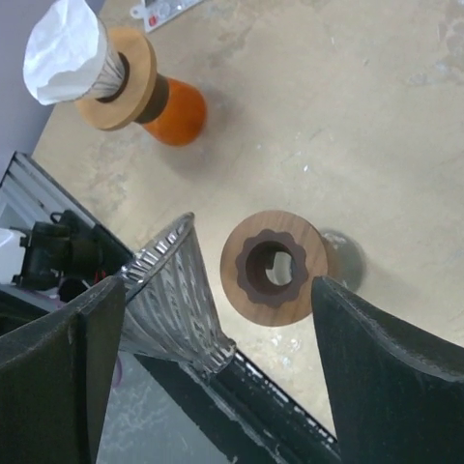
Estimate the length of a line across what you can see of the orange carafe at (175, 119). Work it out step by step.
Physical size: about 8.5 cm
Edge pixels: (164, 143), (192, 86)
Apparent size = sqrt((192 - 164)^2 + (143 - 86)^2) = 64 px
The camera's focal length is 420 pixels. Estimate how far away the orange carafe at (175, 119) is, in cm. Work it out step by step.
Distance from the camera = focal length * physical size / apparent size = 420 * 8.5 / 64 = 55.8 cm
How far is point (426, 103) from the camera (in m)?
0.440
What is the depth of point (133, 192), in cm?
63.8
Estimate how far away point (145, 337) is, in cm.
23.8
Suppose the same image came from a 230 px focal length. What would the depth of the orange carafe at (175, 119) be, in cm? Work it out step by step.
Distance from the camera = focal length * physical size / apparent size = 230 * 8.5 / 64 = 30.5 cm
